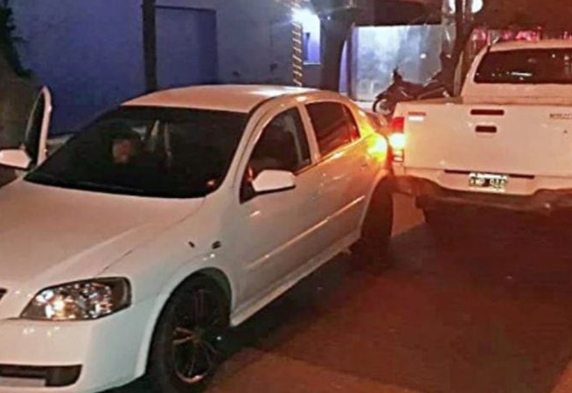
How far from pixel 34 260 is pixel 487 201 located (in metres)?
4.44

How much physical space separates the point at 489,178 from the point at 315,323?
2356mm

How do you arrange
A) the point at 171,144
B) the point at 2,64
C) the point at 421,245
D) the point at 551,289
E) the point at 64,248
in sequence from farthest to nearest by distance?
the point at 2,64 → the point at 421,245 → the point at 551,289 → the point at 171,144 → the point at 64,248

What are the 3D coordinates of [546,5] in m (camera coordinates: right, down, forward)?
(8.04, -5.89, 29.22)

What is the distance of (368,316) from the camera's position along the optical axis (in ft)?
23.0

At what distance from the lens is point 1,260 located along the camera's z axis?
4992 mm

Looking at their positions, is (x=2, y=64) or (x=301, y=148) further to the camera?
(x=2, y=64)

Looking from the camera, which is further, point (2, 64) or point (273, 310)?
point (2, 64)

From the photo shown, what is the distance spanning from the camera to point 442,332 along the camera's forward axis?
6.62 metres

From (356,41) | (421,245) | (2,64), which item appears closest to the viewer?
(421,245)

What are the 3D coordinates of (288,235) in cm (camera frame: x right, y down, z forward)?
(2, 26, 644)

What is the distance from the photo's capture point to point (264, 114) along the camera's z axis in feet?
21.1

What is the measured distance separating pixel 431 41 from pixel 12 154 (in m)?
21.4

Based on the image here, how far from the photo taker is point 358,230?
7871 mm

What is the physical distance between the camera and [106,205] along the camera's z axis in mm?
5678

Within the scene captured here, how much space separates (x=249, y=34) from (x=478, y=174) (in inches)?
532

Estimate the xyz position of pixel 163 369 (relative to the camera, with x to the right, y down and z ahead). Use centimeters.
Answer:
(-66, 94, 517)

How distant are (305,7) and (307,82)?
6.30 feet

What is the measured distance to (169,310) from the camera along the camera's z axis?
517cm

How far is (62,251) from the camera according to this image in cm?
505

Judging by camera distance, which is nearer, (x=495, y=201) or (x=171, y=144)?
(x=171, y=144)

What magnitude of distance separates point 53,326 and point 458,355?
271 centimetres

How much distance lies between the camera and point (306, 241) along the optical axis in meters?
6.73
